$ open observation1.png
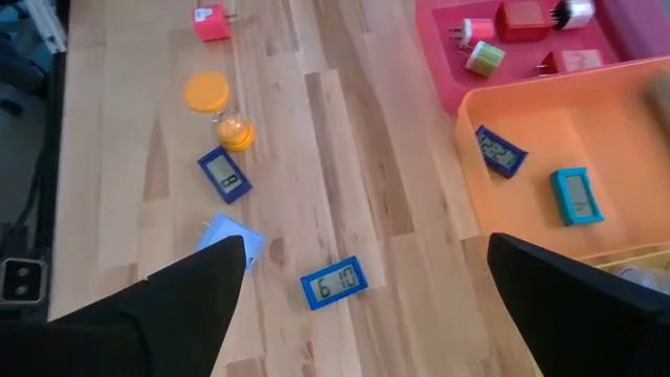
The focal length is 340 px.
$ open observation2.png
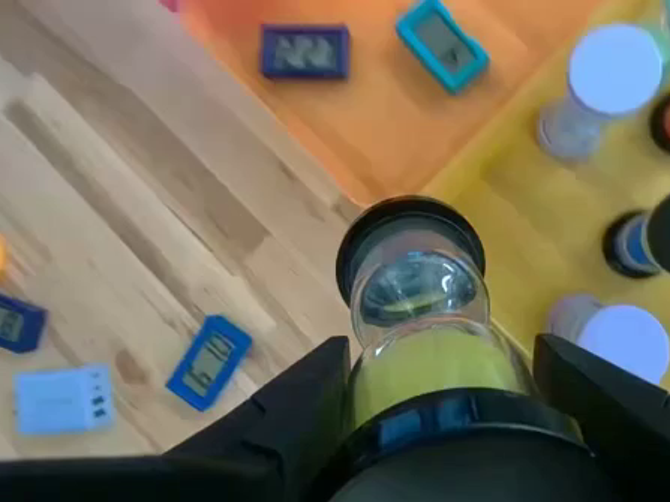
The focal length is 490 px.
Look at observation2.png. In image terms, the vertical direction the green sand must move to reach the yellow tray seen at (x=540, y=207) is up.
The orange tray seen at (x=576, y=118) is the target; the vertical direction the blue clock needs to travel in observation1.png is up.
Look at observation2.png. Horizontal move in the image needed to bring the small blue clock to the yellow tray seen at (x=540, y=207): right.
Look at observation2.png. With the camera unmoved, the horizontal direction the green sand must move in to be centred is left.
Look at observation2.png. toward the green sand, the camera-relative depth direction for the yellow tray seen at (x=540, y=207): closer
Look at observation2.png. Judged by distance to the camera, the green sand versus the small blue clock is closer.
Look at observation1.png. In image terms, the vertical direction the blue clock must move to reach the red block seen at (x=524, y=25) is up.
